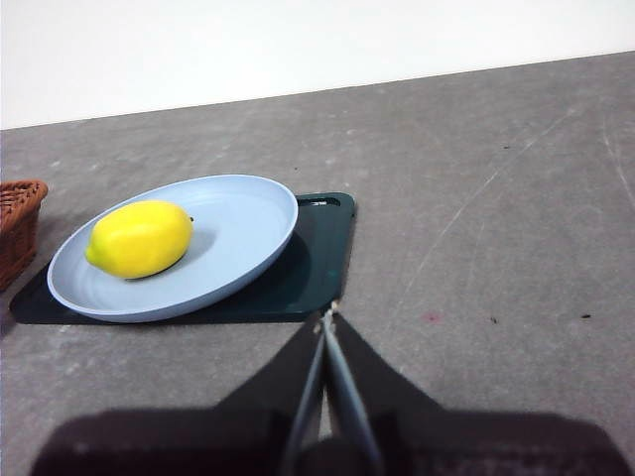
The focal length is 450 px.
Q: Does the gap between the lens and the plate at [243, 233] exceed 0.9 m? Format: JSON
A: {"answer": false}
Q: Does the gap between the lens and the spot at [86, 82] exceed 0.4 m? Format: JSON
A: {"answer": true}
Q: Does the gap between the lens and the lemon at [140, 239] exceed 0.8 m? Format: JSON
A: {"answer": false}
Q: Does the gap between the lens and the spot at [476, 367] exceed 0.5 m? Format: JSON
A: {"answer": false}
